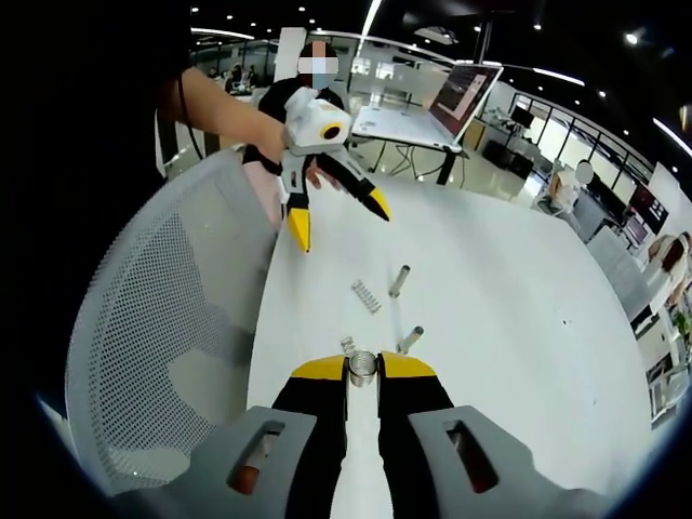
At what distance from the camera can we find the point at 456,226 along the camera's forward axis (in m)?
0.504

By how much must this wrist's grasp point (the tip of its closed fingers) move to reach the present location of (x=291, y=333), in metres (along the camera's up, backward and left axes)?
(-0.034, -0.139, 0.082)

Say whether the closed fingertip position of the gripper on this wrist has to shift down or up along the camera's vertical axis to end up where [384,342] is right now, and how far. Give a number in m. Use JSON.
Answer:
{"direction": "down", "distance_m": 0.048}

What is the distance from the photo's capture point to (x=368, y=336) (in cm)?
27.9

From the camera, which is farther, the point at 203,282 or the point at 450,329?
the point at 450,329

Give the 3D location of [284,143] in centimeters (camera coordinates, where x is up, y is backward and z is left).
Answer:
(14.7, -26.3, 9.1)

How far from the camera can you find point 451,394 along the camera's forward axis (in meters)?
0.232

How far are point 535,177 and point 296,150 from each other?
5.904 m

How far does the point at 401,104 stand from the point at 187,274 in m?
4.994

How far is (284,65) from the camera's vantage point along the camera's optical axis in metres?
3.021

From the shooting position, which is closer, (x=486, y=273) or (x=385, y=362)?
(x=385, y=362)

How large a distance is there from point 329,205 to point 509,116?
545.1 cm

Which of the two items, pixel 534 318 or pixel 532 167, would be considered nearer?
pixel 534 318

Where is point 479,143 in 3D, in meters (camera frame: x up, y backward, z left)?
(2.380, -3.879, -2.626)

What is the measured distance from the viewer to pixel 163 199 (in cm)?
17.4

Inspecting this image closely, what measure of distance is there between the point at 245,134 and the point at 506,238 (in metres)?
0.627

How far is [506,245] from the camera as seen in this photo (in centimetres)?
49.1

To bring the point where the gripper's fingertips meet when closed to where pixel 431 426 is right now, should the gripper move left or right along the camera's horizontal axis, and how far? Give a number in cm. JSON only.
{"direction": "right", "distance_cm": 1.8}

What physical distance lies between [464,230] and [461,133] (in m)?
0.233

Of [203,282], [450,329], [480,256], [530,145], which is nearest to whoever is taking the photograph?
[203,282]

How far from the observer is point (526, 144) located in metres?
3.528

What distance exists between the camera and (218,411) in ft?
0.590

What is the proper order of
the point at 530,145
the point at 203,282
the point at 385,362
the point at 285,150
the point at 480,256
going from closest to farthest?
the point at 385,362 < the point at 203,282 < the point at 285,150 < the point at 480,256 < the point at 530,145

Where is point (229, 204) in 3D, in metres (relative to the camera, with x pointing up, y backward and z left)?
(0.071, -0.276, 0.171)

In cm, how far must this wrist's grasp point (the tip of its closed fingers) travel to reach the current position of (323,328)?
16.1

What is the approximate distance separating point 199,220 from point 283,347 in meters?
0.183

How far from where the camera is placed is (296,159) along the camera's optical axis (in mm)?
262
